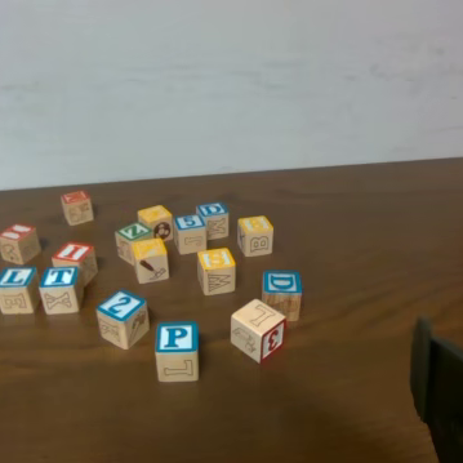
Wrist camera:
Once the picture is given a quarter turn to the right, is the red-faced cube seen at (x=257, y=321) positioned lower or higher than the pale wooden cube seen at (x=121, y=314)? Lower.
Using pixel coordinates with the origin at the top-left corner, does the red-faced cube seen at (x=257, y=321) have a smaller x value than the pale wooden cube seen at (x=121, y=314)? No.
